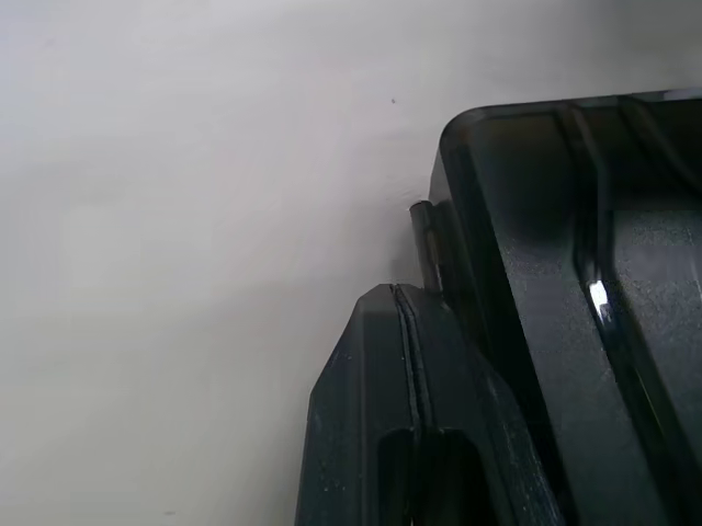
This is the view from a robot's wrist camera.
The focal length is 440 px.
Operator: how far away is the point at (463, 294) from the camera in this shot
[millimeters]
Robot: approximately 81 mm
Operator: which one is more distant the point at (318, 185) or the point at (656, 347)
Robot: the point at (318, 185)
Operator: Looking at this photo, what's the depth of the point at (683, 235), in millimeters?
Robot: approximately 78 mm
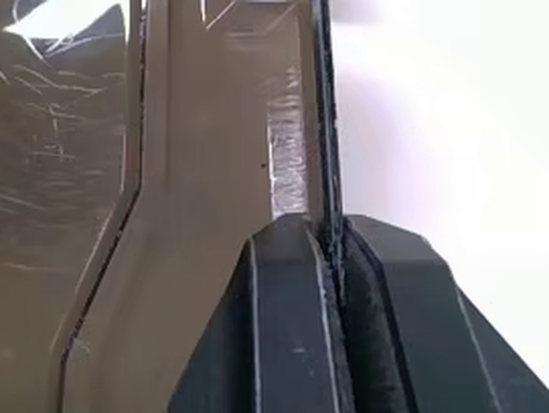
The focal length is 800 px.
Operator: how far away is the point at (238, 84) from the camera in this shot
[millimeters]
Robot: approximately 121 mm
Operator: which one is more distant the point at (337, 347) or the point at (49, 9)
Robot: the point at (49, 9)
Operator: Looking at this photo, what's the depth of the point at (100, 250), in millimeters?
Robot: approximately 111 mm
